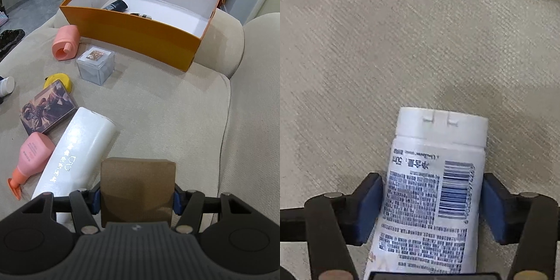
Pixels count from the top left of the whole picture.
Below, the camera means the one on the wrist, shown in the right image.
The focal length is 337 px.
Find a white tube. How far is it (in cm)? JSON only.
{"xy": [433, 162], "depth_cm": 13.3}
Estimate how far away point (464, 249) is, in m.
0.125
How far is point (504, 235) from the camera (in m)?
0.103
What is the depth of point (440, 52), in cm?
18.0
